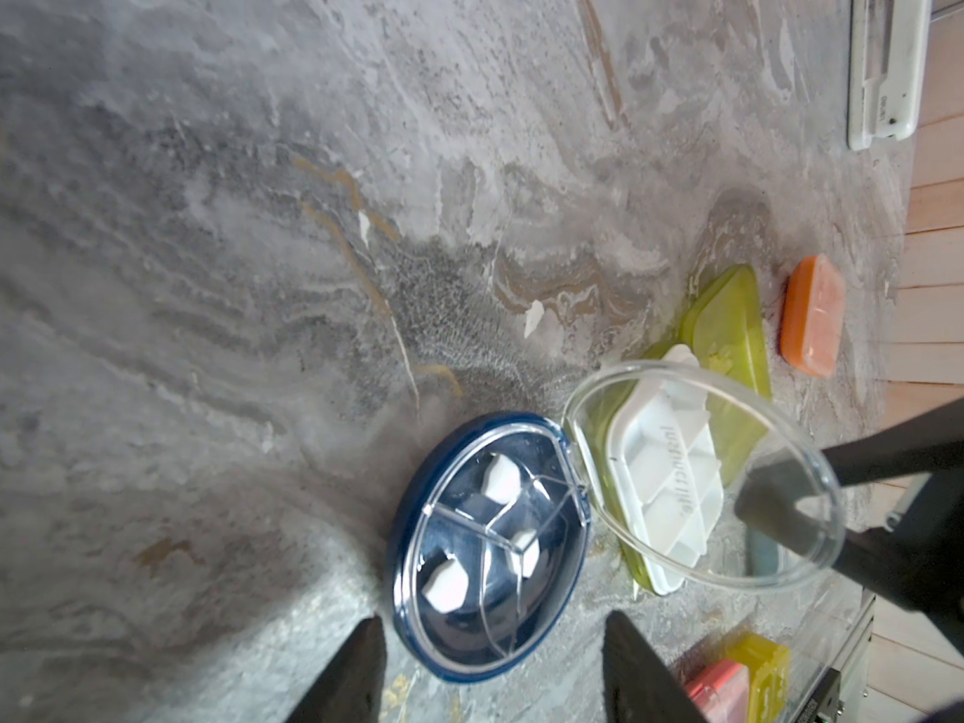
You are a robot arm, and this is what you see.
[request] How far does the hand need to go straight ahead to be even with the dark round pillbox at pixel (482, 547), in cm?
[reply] 3.2 centimetres
